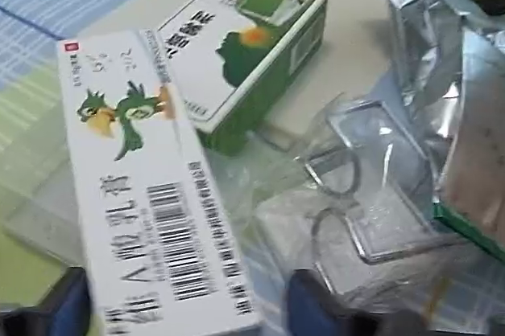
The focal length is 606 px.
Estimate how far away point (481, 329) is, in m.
0.193
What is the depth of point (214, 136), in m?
0.229
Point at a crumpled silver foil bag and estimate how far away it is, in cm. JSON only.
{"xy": [471, 104], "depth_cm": 19.0}
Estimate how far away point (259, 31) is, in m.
0.265
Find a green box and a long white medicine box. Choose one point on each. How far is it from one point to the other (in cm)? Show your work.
Green box: at (254, 55), depth ≈ 25.4 cm
Long white medicine box: at (156, 191), depth ≈ 16.4 cm
Offset across the image ≈ 6.2 cm
Depth offset = 25.4 − 16.4 = 9.0 cm
Straight-line distance = √(offset across the image² + depth offset²) = √(6.2² + 9.0²) = 10.9 cm
